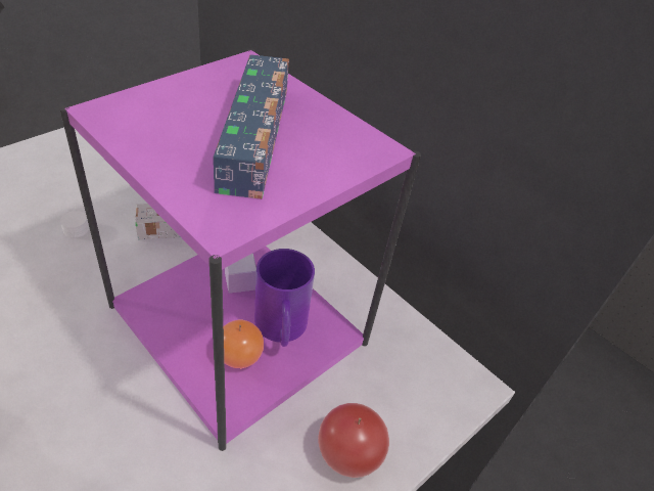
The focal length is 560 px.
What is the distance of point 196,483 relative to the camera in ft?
2.053

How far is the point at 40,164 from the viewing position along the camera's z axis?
993mm

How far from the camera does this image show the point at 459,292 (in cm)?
93.7

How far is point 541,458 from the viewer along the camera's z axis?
165.4 cm

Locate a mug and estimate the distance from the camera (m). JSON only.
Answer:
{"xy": [282, 302], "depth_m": 0.695}

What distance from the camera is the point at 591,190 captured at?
695 millimetres

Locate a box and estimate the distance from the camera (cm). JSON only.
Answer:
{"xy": [251, 129], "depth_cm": 49.7}

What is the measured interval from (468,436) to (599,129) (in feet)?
1.301

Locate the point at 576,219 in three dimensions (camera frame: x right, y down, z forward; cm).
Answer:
(31.1, -3.3, 72.5)

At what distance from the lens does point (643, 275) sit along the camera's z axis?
1.805m

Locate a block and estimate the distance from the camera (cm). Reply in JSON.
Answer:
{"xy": [241, 275], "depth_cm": 78.8}

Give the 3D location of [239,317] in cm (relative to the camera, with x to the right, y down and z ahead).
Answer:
(-12.4, 10.2, 78.0)

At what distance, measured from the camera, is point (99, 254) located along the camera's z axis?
2.313 ft

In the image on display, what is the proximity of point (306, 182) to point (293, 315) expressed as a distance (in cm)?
25.5

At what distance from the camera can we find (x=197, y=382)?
699mm

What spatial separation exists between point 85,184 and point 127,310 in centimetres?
21.2
